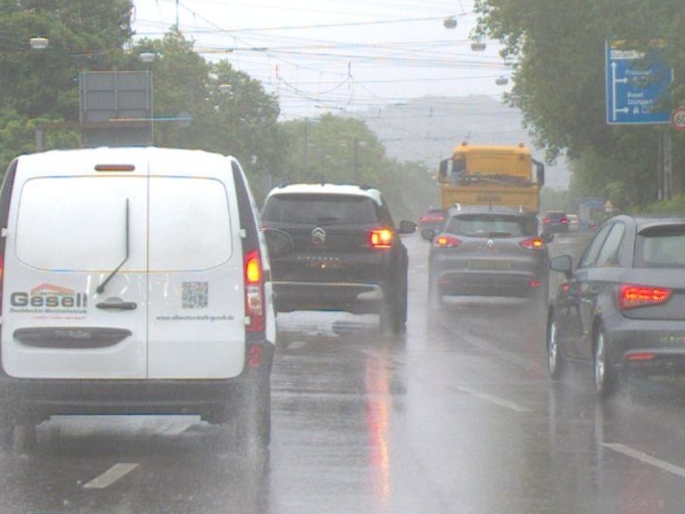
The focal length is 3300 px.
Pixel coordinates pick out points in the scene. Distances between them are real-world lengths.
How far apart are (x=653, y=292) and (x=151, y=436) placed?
20.1 ft

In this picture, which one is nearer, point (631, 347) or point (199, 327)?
point (199, 327)

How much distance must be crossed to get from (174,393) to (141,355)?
28 cm

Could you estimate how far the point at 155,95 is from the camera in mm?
18511

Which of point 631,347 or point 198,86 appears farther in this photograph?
point 631,347

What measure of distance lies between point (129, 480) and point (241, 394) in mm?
791

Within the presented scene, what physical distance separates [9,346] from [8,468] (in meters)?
0.72

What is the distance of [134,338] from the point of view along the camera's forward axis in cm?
1847

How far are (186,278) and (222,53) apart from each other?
1279 millimetres

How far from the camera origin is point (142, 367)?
18407 mm

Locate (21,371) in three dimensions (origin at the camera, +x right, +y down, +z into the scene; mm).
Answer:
(-1780, 627, 18288)

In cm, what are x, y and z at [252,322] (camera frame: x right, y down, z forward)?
(-51, 37, 1855)

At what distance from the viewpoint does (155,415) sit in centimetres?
1860

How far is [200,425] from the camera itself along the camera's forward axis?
18559mm

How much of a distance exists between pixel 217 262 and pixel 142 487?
1.34 metres

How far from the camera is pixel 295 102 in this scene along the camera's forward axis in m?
18.5

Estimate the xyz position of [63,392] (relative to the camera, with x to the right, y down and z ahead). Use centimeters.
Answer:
(-156, 75, 1843)

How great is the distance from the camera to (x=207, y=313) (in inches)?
729

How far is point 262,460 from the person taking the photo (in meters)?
18.3

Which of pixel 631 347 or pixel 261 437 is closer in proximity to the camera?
pixel 261 437

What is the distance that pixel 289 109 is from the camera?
731 inches
